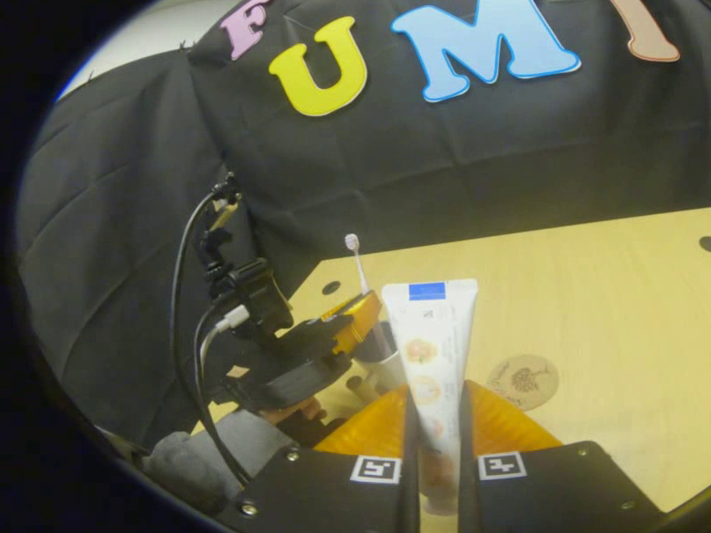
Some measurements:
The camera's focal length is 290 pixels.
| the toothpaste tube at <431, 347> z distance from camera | 10 cm |
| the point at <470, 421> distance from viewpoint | 9 cm |
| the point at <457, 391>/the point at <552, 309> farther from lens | the point at <552, 309> |
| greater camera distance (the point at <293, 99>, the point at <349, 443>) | the point at <293, 99> |
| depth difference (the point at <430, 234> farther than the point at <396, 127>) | 12 cm |
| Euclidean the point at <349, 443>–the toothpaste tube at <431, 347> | 5 cm |
